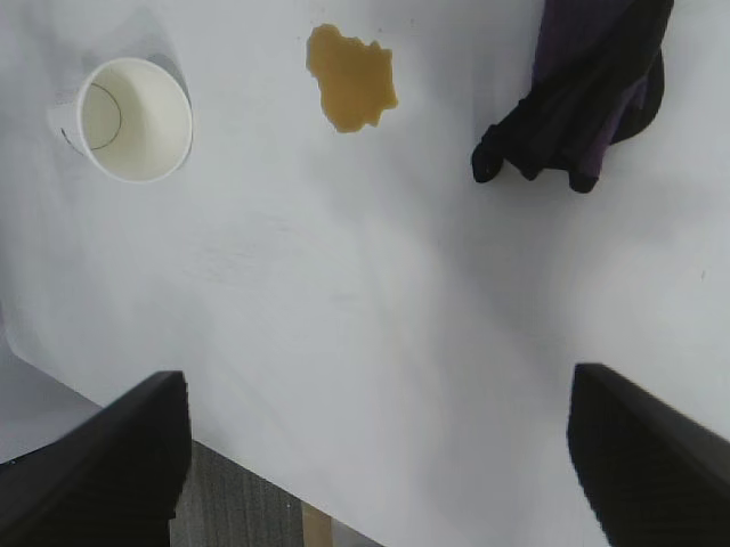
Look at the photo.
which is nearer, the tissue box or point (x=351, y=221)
not visible
Give the pixel coordinates of the rag.
(x=581, y=97)
Which is closer: point (x=339, y=141), point (x=204, y=165)?
point (x=339, y=141)
Point (x=634, y=171) is how far from the camera?
0.259 meters
